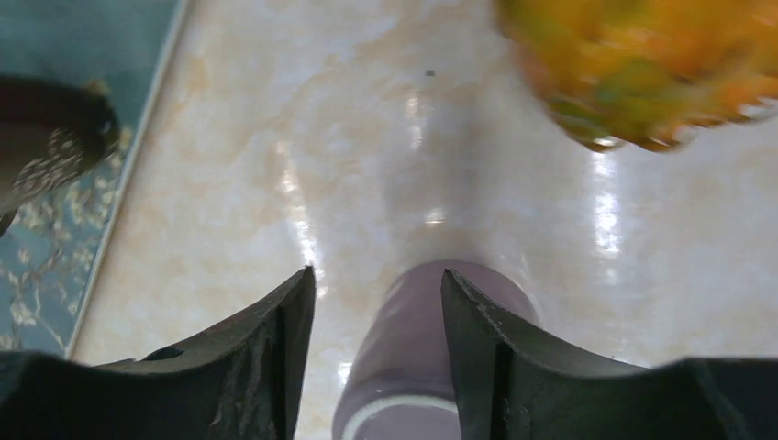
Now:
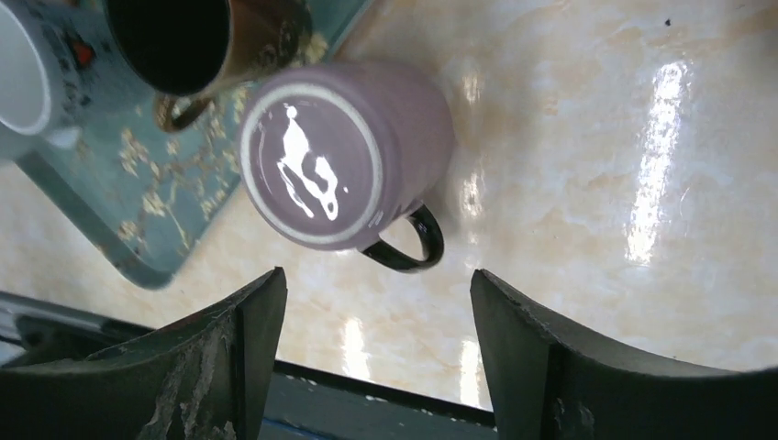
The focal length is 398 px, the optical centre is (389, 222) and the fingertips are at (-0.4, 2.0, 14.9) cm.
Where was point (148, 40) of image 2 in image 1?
out of view
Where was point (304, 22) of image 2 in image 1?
[108, 119]
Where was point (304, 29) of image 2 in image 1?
[110, 127]
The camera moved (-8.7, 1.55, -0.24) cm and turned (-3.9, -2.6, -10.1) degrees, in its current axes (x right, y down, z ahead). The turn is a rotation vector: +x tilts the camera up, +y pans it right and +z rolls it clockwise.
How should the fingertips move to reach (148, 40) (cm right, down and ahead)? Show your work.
Match in image 1: out of view, so can't triangulate
Depth by eye ≈ 18.4 cm
Right of the camera ≈ -11.3 cm
Down from the camera ≈ -8.5 cm
From the fingertips = (right, down, depth) − fingertips = (-11.3, -8.5, 18.4) − (-0.4, 2.0, 14.9) = (-10.9, -10.5, 3.5) cm
Between the fingers? no
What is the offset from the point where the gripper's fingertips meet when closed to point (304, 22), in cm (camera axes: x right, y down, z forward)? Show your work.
Match in image 1: (108, 119)
Lens distortion: small
Corrected for the turn = (108, 119) rotated by (3.9, 2.6, 10.1) degrees = (152, 47)
Shift in x = 152 − 304 = -152 px
Pixels from centre = 152 − 389 = -237 px
Depth = (focal length × move right − pixels from centre × move ahead) ÷ shift = (398 × (-8.7) − (-237) × (-0.24)) ÷ (-152) = (-3462.6 − 56.88) ÷ (-152) = -3519.48 ÷ (-152) = 23.2 cm
Right of the camera = (x − centre x) × depth ÷ focal length = (304 − 389) × 23.2 ÷ 398 = -5.0 cm
Down from the camera = (y − centre y) × depth ÷ focal length = (22 − 222) × 23.2 ÷ 398 = -11.7 cm
From the fingertips = (right, down, depth) − fingertips = (-5.0, -11.7, 23.2) − (-0.4, 2.0, 14.9) = (-4.6, -13.7, 8.3) cm
Between the fingers? no
